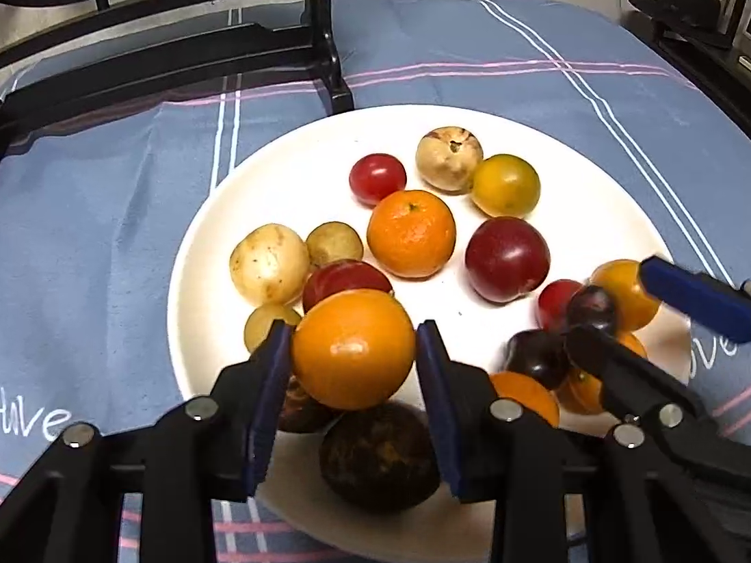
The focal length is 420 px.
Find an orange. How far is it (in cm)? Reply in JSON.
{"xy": [351, 349], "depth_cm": 10.6}
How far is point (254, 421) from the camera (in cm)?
7.7
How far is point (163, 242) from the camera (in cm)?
22.8
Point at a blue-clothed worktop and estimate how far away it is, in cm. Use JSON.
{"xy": [77, 213], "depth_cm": 24.4}
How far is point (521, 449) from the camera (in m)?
0.064
